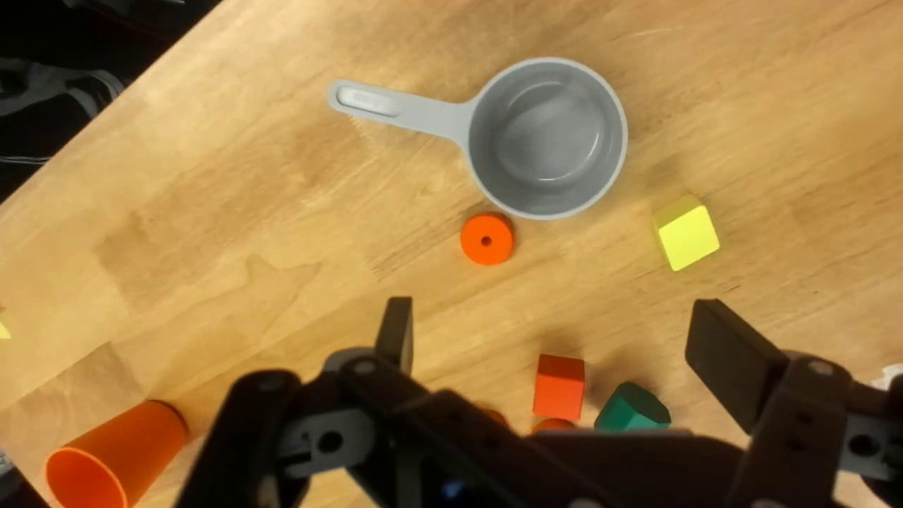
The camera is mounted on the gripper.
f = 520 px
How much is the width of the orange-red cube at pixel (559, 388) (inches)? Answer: 1.3 in.
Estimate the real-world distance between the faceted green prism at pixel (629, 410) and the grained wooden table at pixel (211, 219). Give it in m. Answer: 0.339 m.
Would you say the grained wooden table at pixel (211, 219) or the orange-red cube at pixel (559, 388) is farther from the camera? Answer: The grained wooden table.
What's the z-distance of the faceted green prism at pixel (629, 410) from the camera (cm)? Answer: 33.9 cm.
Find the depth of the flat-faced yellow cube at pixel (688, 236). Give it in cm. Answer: 29.9 cm.
